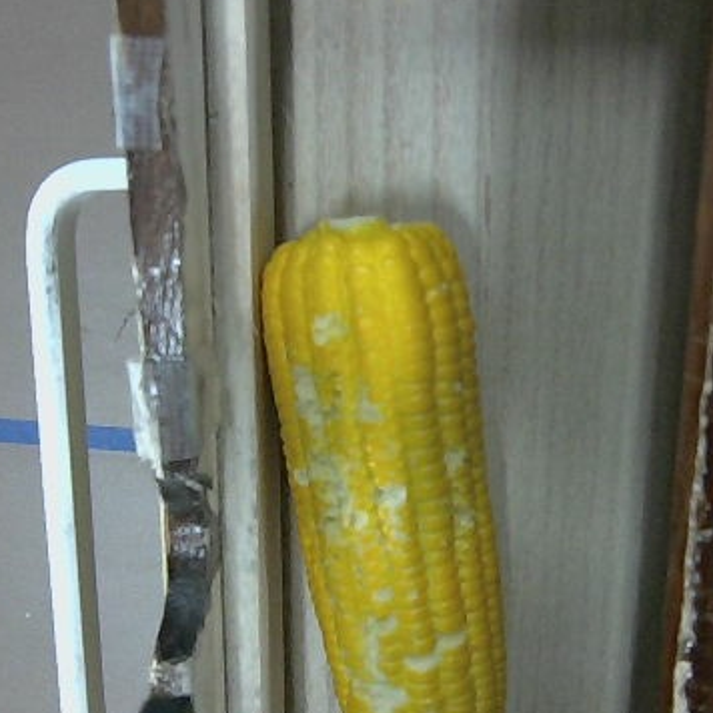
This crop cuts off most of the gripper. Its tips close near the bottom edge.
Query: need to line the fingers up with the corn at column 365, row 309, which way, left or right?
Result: Going by the photo, left.
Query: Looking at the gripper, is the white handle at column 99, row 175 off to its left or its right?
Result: My answer: left.
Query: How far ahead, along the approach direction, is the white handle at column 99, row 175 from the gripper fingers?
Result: Something like 62mm.
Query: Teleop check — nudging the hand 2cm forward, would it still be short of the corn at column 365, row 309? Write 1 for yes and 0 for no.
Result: 1
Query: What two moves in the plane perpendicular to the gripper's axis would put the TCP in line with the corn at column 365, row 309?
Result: You'd move 20mm left and 67mm up.
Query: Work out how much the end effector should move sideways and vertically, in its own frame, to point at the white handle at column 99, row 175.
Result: Go 81mm left and 97mm up.
